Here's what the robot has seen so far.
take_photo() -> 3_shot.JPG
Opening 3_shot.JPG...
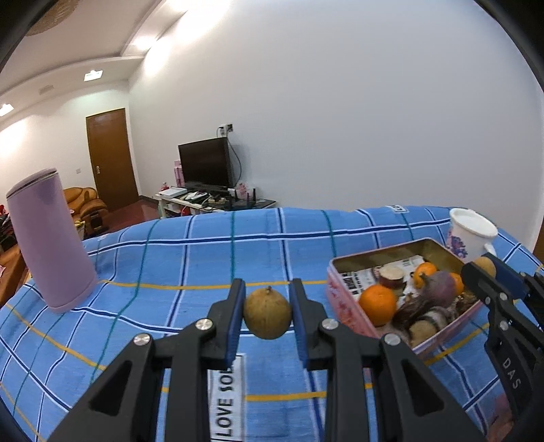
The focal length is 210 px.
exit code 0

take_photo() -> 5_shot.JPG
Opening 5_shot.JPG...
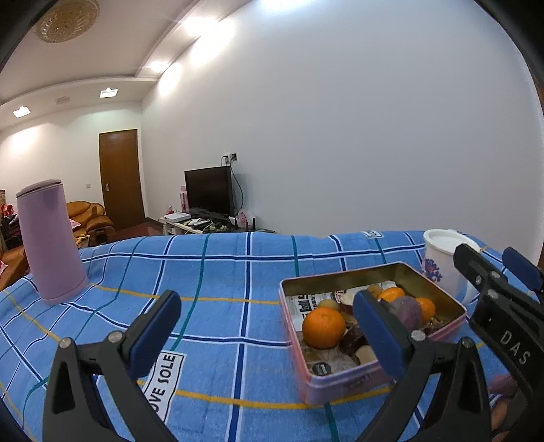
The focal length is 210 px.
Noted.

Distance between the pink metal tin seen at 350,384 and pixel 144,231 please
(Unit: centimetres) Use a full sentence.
Taking depth into account, the pink metal tin seen at 350,384 and pixel 144,231 are 404.1 cm apart.
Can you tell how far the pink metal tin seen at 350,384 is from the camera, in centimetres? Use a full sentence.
In camera coordinates, the pink metal tin seen at 350,384 has a depth of 12.5 cm.
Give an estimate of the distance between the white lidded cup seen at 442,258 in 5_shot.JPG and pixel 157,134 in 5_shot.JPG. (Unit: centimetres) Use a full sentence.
Pixel 157,134 in 5_shot.JPG lies at a distance from the white lidded cup seen at 442,258 in 5_shot.JPG of about 380.7 cm.
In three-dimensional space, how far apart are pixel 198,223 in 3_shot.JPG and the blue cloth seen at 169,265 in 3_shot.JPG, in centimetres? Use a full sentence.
Going straight from pixel 198,223 in 3_shot.JPG to the blue cloth seen at 169,265 in 3_shot.JPG covers 8.9 cm.
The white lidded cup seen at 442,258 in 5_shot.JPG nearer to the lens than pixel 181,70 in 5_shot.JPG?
Yes
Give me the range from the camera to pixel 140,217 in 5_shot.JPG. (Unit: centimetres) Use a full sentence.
From where the picture was taken, pixel 140,217 in 5_shot.JPG is about 392.4 cm away.
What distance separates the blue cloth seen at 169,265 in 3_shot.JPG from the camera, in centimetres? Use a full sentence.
The range from the camera to the blue cloth seen at 169,265 in 3_shot.JPG is 30.7 cm.
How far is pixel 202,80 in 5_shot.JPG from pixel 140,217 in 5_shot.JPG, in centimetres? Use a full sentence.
The distance separating pixel 202,80 in 5_shot.JPG and pixel 140,217 in 5_shot.JPG is roughly 320.3 cm.
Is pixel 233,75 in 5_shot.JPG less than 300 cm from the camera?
Yes
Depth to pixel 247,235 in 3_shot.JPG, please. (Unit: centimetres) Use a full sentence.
From where the picture was taken, pixel 247,235 in 3_shot.JPG is about 33.1 cm away.
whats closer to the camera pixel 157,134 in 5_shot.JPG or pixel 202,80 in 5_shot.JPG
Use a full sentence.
Between pixel 157,134 in 5_shot.JPG and pixel 202,80 in 5_shot.JPG, the lens is nearest to pixel 202,80 in 5_shot.JPG.
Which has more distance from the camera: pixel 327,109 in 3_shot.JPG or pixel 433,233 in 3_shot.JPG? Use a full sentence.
Of pixel 433,233 in 3_shot.JPG and pixel 327,109 in 3_shot.JPG, the more remote from the camera is pixel 327,109 in 3_shot.JPG.
